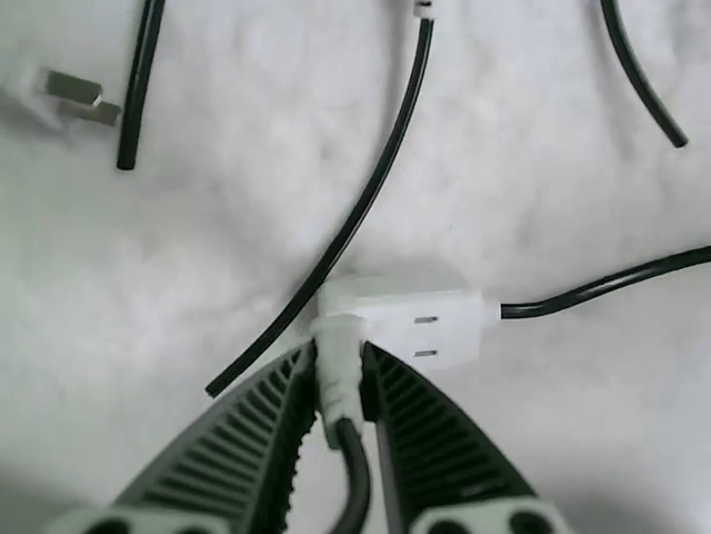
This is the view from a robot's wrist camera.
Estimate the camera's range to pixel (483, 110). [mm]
It's 150 mm away.
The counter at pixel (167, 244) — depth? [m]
Roughly 0.159 m from the viewpoint.
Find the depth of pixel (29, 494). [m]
Pixel (29, 494) sits about 0.193 m away.
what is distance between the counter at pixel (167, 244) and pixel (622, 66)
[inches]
Looks like 5.7 in.
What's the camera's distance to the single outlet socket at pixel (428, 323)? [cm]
Its depth is about 16.7 cm.
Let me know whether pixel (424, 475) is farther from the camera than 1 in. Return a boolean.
True
